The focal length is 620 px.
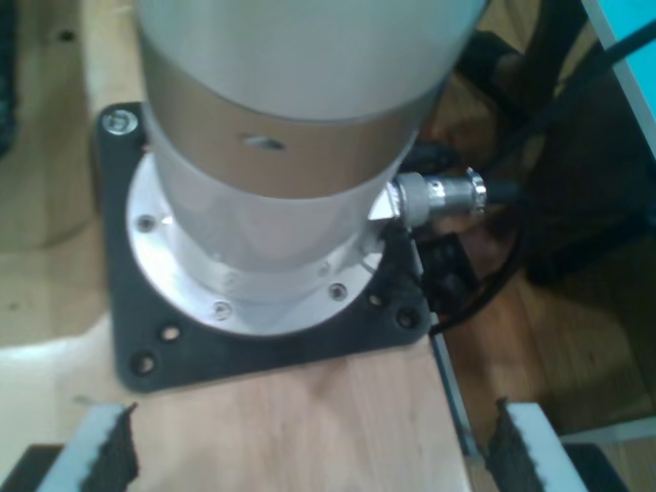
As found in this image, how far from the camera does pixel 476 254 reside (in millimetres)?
1137

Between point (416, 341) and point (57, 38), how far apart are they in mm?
244

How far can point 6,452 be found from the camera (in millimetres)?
255

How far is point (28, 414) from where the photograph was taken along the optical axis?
262mm

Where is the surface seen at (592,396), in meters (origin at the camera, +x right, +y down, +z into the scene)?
(0.437, 0.241, 1.046)

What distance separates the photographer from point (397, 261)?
29.7 centimetres

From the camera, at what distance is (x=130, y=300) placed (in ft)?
0.92

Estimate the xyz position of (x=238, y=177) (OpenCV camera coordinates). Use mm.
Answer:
(-22, -18, 153)

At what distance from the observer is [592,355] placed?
107.4cm

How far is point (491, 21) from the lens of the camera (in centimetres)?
134.8

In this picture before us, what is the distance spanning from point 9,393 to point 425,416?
0.595 feet

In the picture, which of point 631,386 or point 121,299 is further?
point 631,386

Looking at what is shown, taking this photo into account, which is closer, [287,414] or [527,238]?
[287,414]

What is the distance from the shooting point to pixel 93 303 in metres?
0.28

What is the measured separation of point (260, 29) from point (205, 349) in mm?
183

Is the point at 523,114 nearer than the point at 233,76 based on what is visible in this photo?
No

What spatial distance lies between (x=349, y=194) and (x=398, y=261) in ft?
0.46

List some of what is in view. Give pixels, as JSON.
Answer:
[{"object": "cable connector", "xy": [441, 196]}]
